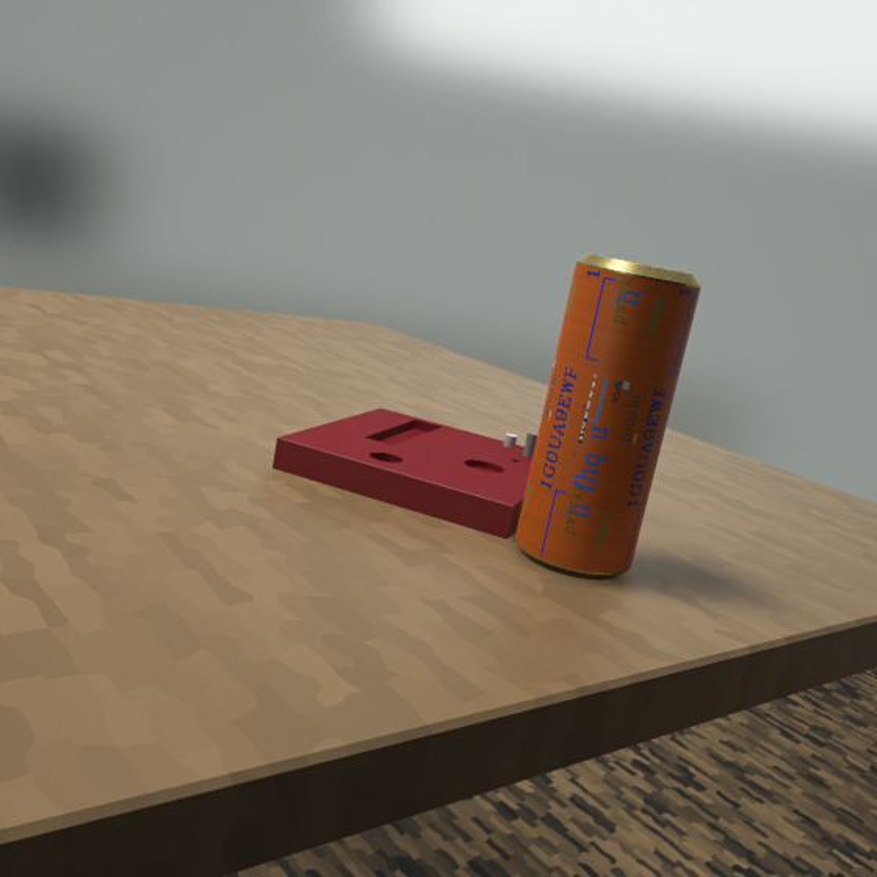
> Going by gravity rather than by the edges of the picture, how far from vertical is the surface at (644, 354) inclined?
0°
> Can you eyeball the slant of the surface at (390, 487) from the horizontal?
90°
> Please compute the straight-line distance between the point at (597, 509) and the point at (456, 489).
3.0 inches
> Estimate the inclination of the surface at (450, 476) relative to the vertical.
90°
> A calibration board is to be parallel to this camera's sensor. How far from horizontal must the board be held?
77°
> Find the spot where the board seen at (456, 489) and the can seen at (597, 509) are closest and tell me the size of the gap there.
0.2 inches
